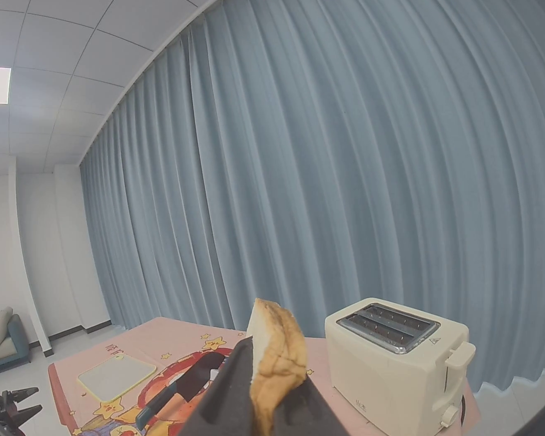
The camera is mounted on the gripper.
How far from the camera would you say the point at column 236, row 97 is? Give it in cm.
122 cm

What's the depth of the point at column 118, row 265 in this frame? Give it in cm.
230 cm

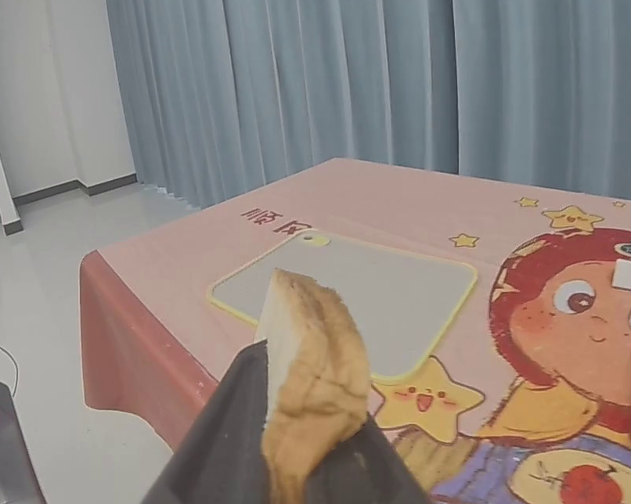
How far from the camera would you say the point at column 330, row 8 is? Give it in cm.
129 cm

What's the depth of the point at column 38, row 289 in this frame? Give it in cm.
192 cm

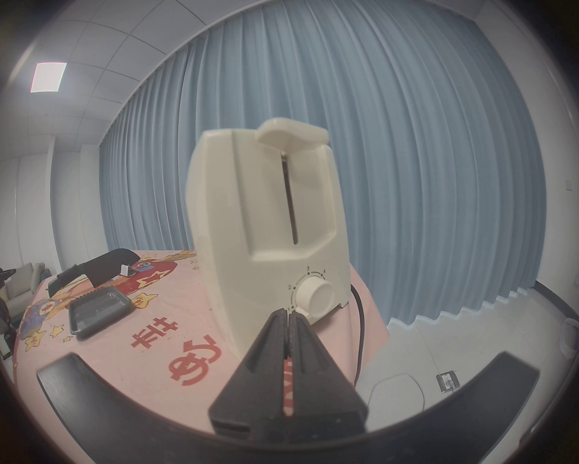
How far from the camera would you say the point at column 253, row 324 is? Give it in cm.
9 cm

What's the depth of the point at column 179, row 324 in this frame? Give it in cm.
13 cm

